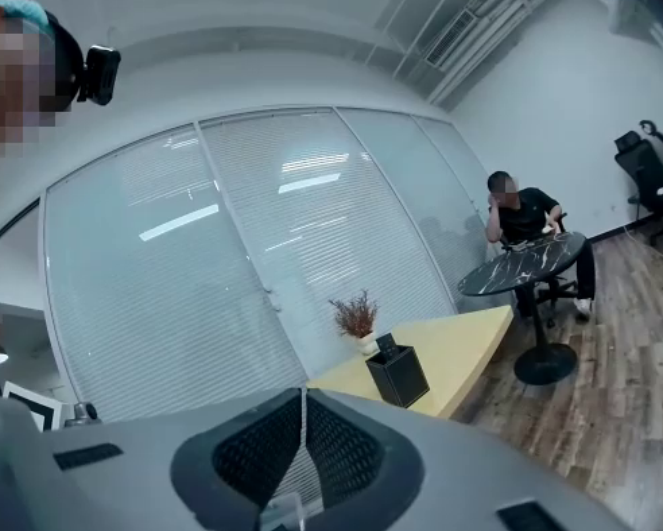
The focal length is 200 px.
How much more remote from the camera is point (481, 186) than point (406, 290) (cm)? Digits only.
99
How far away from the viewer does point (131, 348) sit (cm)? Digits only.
58
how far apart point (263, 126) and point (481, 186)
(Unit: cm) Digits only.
249
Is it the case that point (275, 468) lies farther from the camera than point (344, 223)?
No
